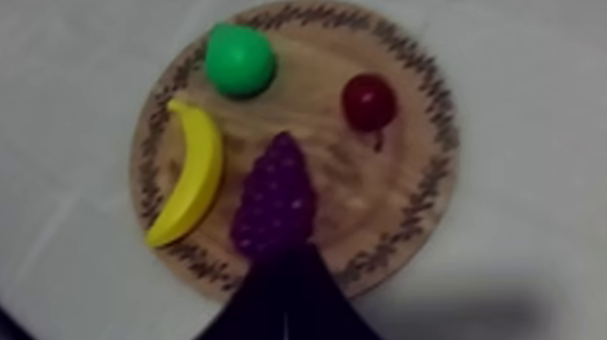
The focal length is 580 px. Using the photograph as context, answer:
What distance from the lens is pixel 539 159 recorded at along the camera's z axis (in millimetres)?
461

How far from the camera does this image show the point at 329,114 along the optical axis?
518 millimetres

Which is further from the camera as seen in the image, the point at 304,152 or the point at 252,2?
the point at 252,2

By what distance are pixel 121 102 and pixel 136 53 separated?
6.0 centimetres

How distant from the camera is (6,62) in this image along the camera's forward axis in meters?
0.651

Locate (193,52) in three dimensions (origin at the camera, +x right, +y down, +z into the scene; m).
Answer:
(-0.112, -0.120, 0.571)

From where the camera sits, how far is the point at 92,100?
1.948 feet

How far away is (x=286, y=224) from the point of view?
441mm

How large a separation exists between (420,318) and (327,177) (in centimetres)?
14.6

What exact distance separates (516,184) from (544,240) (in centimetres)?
5.4

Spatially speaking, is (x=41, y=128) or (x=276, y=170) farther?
(x=41, y=128)

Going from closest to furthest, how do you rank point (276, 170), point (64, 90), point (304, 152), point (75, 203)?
point (276, 170)
point (304, 152)
point (75, 203)
point (64, 90)

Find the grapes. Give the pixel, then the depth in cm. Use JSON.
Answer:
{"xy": [273, 199], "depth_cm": 44.6}

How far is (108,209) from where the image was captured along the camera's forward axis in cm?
54.3

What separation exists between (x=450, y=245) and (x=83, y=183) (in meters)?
0.364

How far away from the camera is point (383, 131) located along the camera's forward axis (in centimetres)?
49.8

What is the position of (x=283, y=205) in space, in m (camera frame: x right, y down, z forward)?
(-0.015, 0.027, 0.444)

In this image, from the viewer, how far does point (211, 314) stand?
48.1 cm
